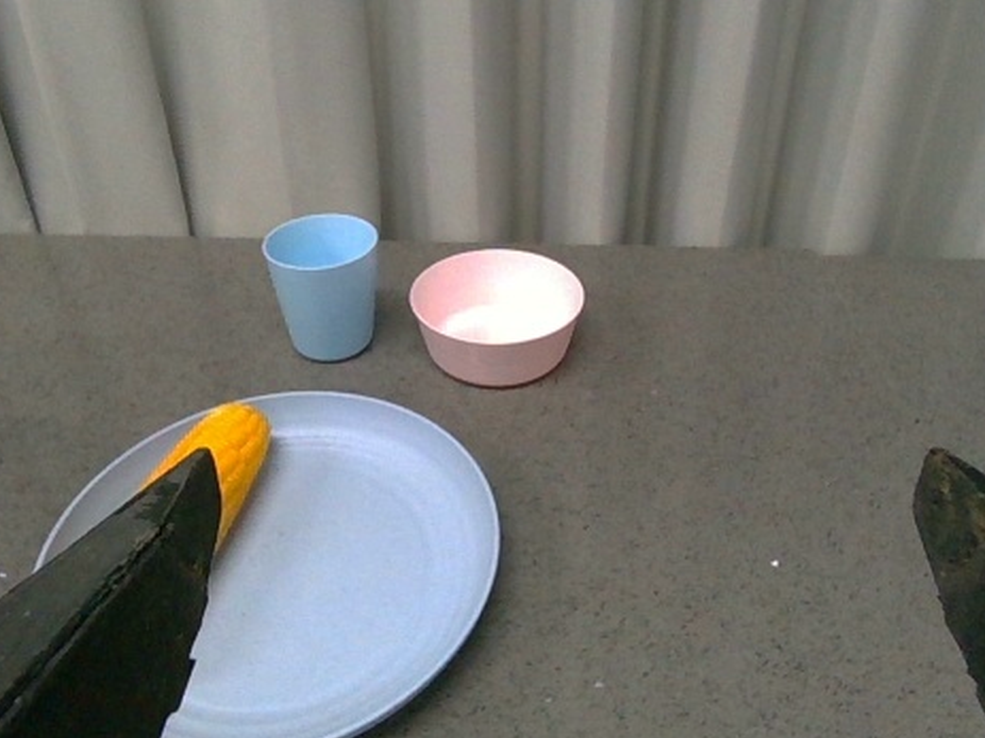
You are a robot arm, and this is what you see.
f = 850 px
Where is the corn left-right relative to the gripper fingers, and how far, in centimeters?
Left by 14.7cm.
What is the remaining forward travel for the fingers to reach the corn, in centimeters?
28.8cm.
